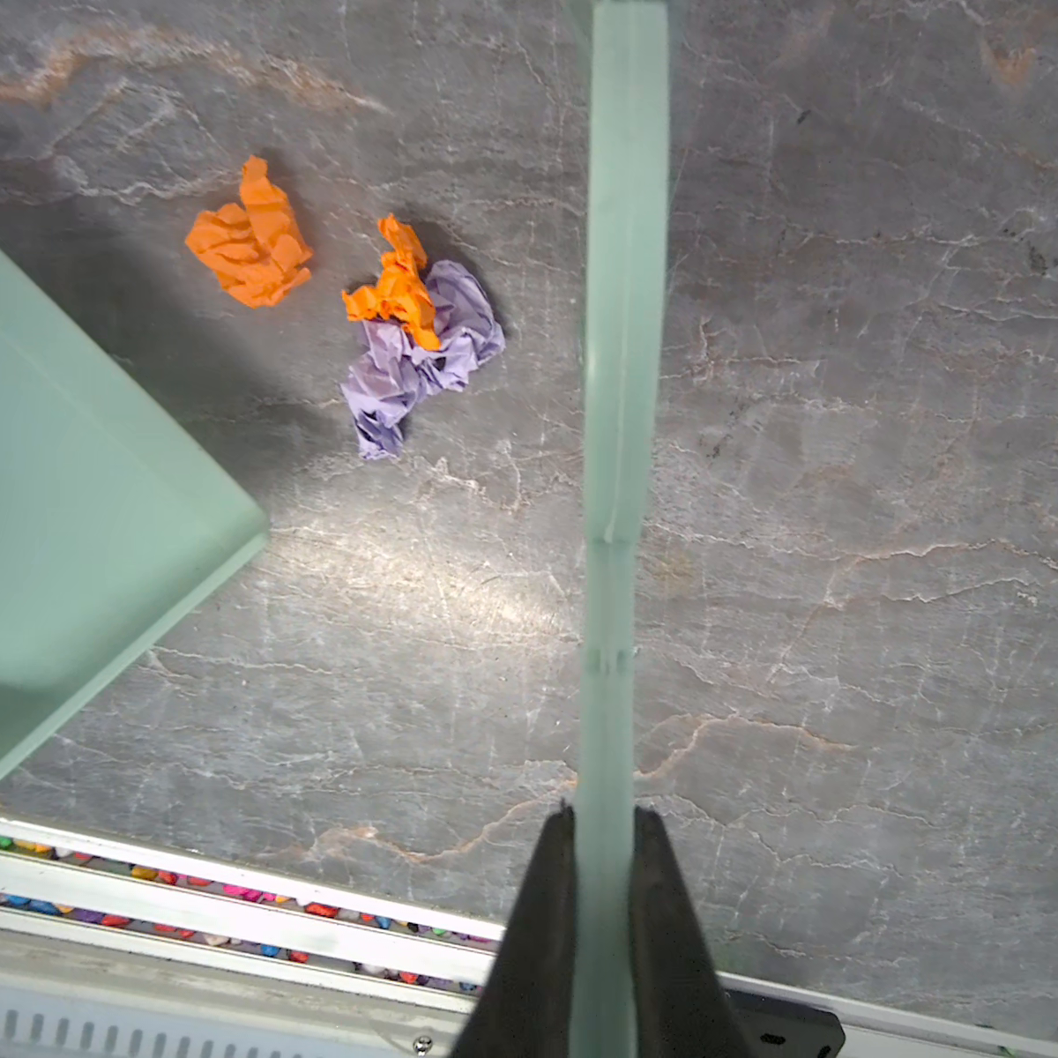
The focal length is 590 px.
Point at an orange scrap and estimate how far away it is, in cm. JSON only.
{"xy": [249, 244], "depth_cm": 19.4}
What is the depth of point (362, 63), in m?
0.19
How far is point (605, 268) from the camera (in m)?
0.07
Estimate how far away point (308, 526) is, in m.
0.23
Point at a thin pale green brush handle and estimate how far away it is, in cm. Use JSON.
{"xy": [619, 443], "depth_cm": 8.3}
